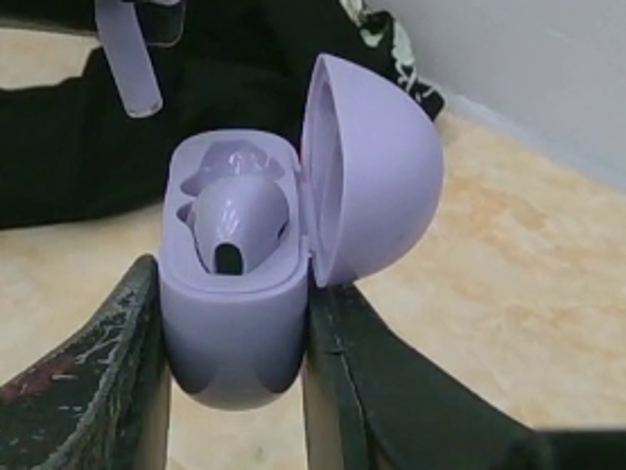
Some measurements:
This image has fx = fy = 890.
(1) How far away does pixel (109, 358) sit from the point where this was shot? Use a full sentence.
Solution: The camera is separated from pixel (109, 358) by 10.1 cm.
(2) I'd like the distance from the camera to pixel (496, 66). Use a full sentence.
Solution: From the lens, pixel (496, 66) is about 70.7 cm away.
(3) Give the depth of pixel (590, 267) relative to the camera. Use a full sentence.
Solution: Pixel (590, 267) lies at roughly 58.2 cm from the camera.
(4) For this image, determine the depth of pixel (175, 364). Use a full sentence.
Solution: Looking through the camera, pixel (175, 364) is about 12.2 cm away.
